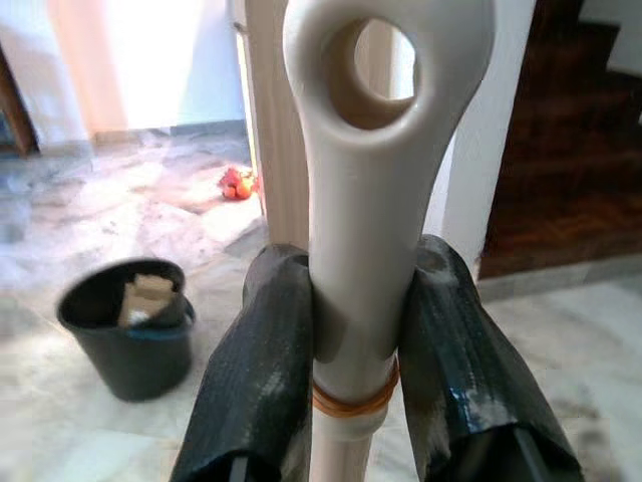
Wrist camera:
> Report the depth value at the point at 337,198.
3 in, roughly.
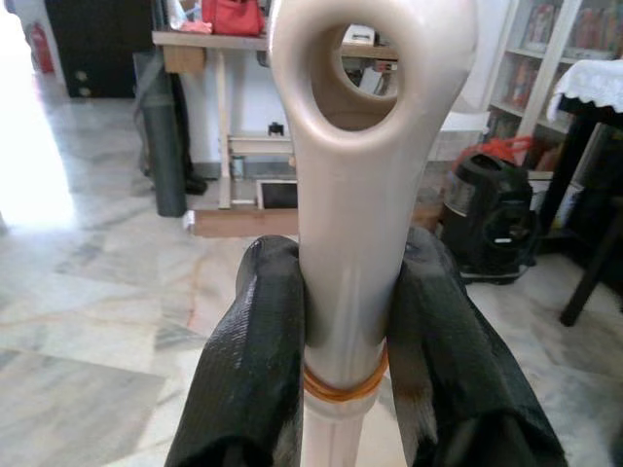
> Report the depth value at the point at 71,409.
36 in, roughly.
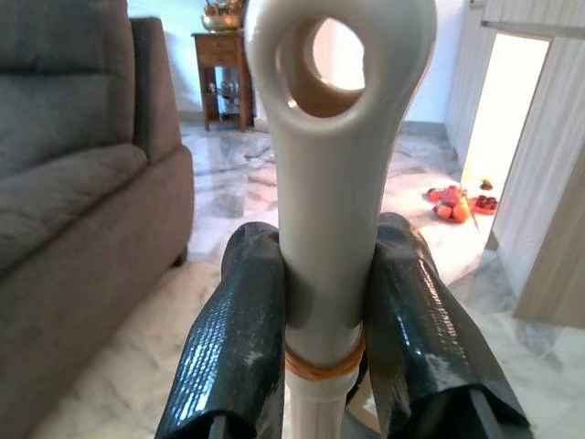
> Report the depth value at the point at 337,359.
4 in, roughly.
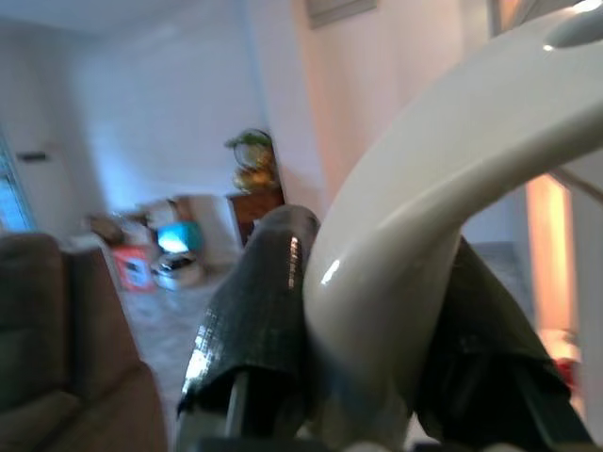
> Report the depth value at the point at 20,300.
35 in, roughly.
